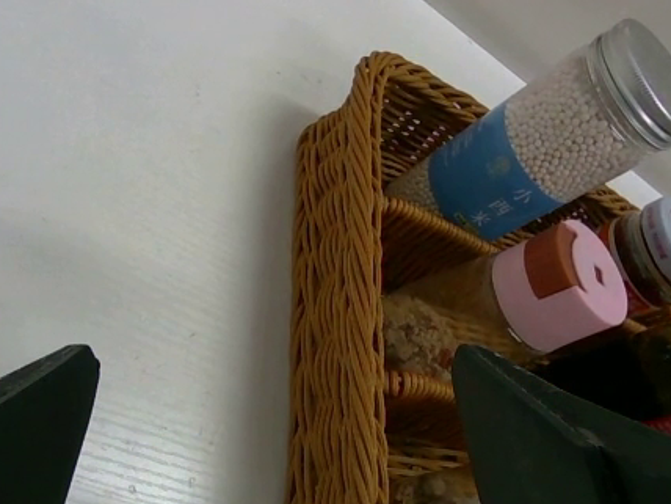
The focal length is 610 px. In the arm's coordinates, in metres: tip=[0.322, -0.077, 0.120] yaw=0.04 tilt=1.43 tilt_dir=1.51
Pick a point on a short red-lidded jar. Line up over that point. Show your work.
Short red-lidded jar: pixel (659, 244)
Where the gripper would land: (113, 455)
Offset right in the picture ≈ 0.258 m
Offset up in the picture ≈ 0.131 m
Picture right, in the arm's axes = (cos(yaw), sin(yaw)) = (cos(0.04), sin(0.04)) = (0.999, 0.040)
Picture up, in the arm's axes = (-sin(yaw), cos(yaw)) = (-0.040, 0.999)
Move = offset right × picture right + offset up × picture up = 0.258 × (0.999, 0.040) + 0.131 × (-0.040, 0.999) = (0.253, 0.141) m
Target = tip + move = (0.322, -0.077) + (0.253, 0.141) = (0.575, 0.064) m
Distance to move = √(0.253² + 0.141²) = 0.290 m
Already lined up (within 0.02 m)? 0.290 ≥ 0.02, so no
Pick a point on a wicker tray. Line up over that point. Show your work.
Wicker tray: pixel (370, 424)
Where the gripper would land: (113, 455)
Offset right in the picture ≈ 0.069 m
Offset up in the picture ≈ 0.006 m
Picture right, in the arm's axes = (cos(yaw), sin(yaw)) = (cos(0.04), sin(0.04)) = (0.999, 0.040)
Picture up, in the arm's axes = (-sin(yaw), cos(yaw)) = (-0.040, 0.999)
Move = offset right × picture right + offset up × picture up = 0.069 × (0.999, 0.040) + 0.006 × (-0.040, 0.999) = (0.069, 0.009) m
Target = tip + move = (0.322, -0.077) + (0.069, 0.009) = (0.391, -0.068) m
Distance to move = √(0.069² + 0.009²) = 0.070 m
Already lined up (within 0.02 m)? 0.070 ≥ 0.02, so no
